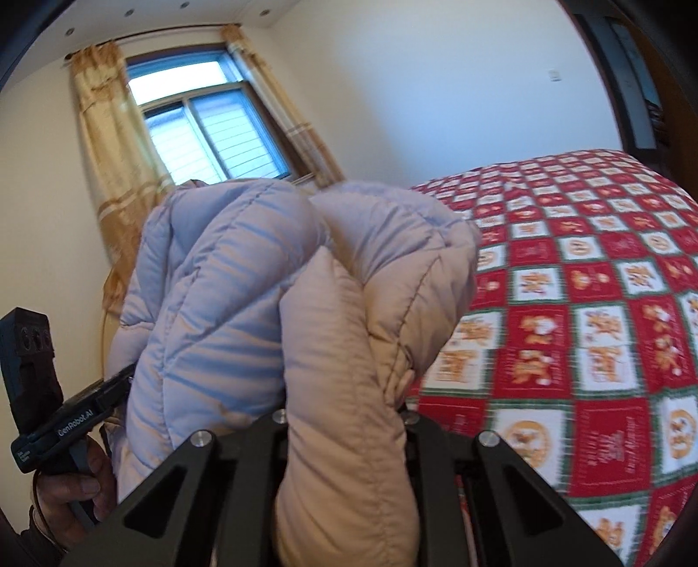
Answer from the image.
- measured depth of the point at (x=348, y=410): 7.0 centimetres.
- camera proximity the point at (x=302, y=125) vs the point at (x=469, y=472): The point at (x=469, y=472).
- the point at (x=292, y=473) to the point at (x=169, y=473) dist: 3.5 centimetres.
- the point at (x=364, y=87) z distance from camera: 152.5 centimetres.
